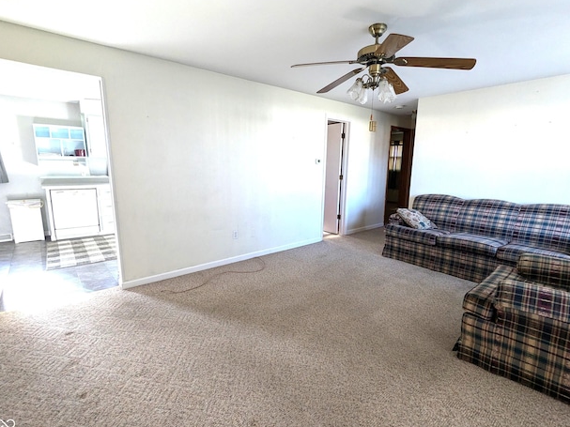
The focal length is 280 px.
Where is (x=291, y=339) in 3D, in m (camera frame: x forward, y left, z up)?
(2.22, -0.05, -1.01)

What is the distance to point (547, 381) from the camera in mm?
1691

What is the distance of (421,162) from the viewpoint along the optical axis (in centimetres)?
468

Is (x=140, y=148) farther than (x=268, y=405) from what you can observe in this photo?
Yes

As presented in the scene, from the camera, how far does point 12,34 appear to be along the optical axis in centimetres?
224

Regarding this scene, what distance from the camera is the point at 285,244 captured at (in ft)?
15.0

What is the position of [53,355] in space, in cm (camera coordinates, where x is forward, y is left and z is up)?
(198, 166, -102)

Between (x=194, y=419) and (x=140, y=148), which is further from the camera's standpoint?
(x=140, y=148)

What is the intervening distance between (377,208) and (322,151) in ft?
7.21

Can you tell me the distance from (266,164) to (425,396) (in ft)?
10.6

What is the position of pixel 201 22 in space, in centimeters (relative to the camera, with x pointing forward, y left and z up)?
(219, 66, 150)

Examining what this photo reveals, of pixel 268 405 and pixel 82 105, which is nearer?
pixel 268 405

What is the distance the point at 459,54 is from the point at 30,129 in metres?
6.42

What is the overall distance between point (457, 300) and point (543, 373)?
3.97 feet

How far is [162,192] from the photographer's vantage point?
3.19m

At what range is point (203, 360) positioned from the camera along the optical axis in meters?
1.96

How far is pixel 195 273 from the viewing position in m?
3.52

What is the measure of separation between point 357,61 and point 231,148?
6.73ft

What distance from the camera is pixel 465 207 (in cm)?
400

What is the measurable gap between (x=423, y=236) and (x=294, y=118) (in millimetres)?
2573

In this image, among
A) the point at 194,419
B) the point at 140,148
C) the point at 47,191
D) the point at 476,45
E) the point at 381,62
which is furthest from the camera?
the point at 47,191

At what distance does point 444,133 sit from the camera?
4.36 meters

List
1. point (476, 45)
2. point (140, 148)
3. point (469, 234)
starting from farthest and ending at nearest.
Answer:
point (469, 234) → point (140, 148) → point (476, 45)
